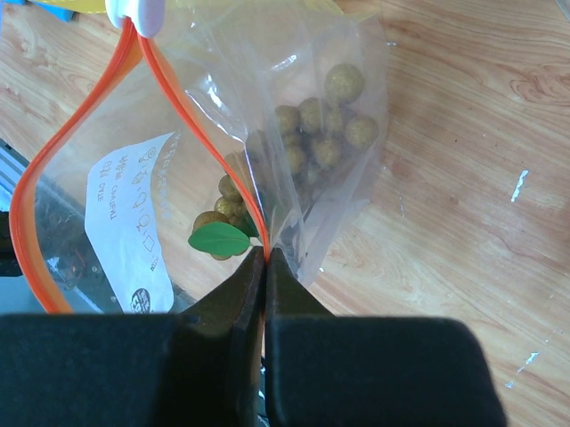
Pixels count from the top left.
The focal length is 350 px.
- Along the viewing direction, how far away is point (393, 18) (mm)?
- 289 mm
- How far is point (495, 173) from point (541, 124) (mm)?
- 45 mm
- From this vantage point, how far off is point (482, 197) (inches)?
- 11.1 in
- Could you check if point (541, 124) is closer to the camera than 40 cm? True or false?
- true
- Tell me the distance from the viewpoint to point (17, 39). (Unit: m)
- 0.520 m
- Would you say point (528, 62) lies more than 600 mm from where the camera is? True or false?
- false
